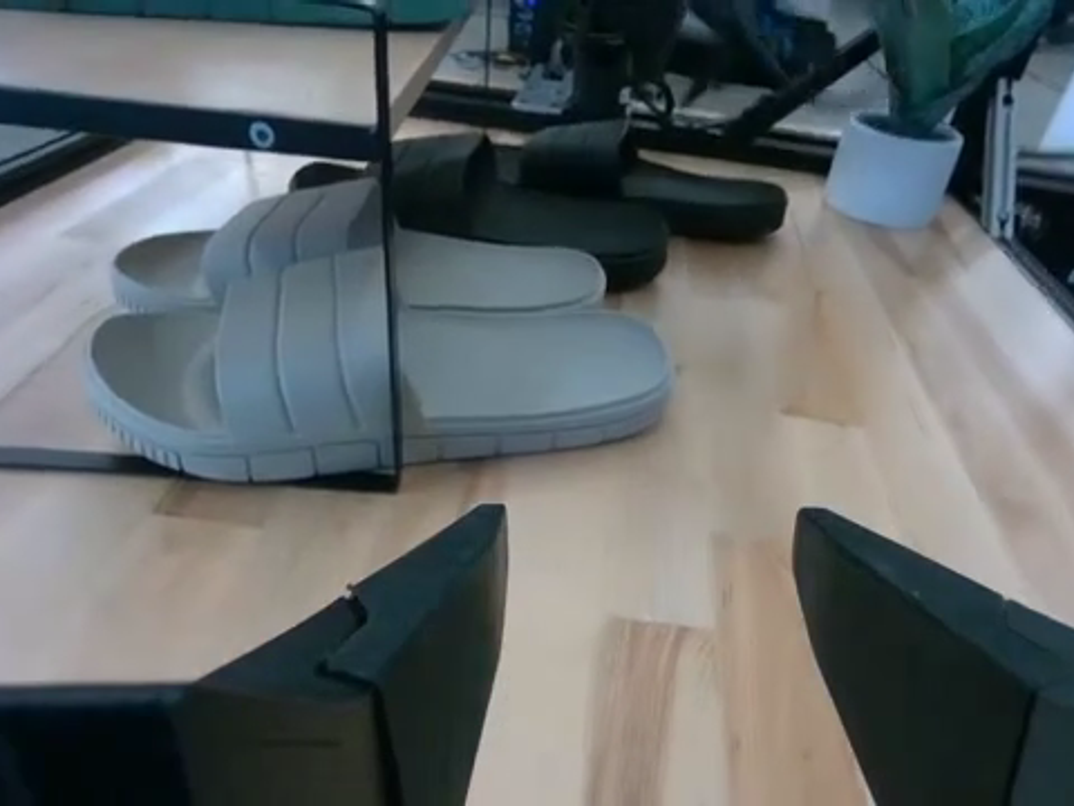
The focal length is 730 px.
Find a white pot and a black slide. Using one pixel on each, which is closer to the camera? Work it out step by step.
White pot: pixel (891, 169), depth ≈ 57.0 cm
Black slide: pixel (455, 200), depth ≈ 44.5 cm
Compare the depths: 44.5 < 57.0
Closer: black slide
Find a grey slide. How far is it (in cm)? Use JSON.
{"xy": [240, 383], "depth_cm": 28.8}
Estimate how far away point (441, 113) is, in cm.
68.6
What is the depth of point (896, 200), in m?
0.576
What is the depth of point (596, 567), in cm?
25.8
